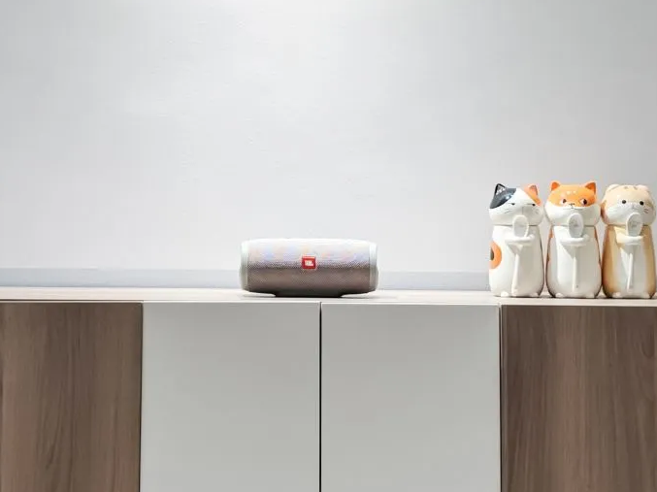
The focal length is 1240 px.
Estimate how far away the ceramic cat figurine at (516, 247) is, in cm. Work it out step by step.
Endpoints: (517, 187), (516, 297)
Physical size ≈ 19.1 cm
Apparent size = √((517 - 516)² + (297 - 187)²) = 110 px
Distance from the camera = focal length · physical size / apparent size = 1240 · 19.1 / 110 = 215.3 cm
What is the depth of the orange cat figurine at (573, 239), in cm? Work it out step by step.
Endpoints: (573, 183), (574, 298)
Physical size ≈ 19.8 cm
Apparent size = √((574 - 573)² + (298 - 183)²) = 115 px
Distance from the camera = focal length · physical size / apparent size = 1240 · 19.8 / 115 = 213.5 cm
